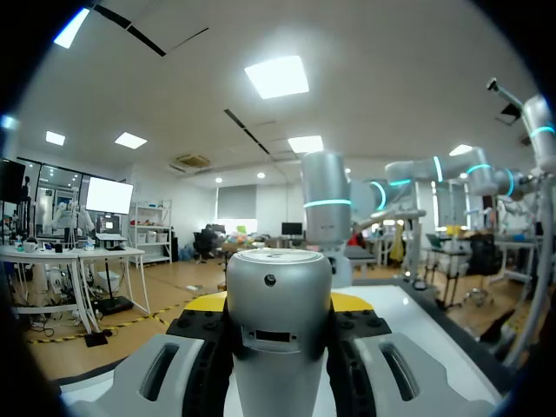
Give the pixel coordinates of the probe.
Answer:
(278, 317)

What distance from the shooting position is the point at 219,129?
273.9 cm

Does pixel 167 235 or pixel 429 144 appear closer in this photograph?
pixel 429 144

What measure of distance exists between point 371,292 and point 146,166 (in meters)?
5.335

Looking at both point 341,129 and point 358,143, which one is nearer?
point 341,129

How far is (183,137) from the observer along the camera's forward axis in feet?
9.203

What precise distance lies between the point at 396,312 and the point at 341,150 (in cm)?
368.9

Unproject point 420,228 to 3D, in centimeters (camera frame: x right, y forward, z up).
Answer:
(177.1, 186.6, -17.9)

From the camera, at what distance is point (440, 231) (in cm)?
363.7

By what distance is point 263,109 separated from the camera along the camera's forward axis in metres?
2.270

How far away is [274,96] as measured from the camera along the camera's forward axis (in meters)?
2.007

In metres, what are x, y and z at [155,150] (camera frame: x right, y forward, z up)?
(-2.716, 3.107, 1.382)

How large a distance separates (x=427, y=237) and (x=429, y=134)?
1906mm

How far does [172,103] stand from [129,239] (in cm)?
331.5

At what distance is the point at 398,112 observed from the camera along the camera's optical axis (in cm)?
201.0

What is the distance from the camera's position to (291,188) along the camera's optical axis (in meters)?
5.141

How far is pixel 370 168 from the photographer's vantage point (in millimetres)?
4170
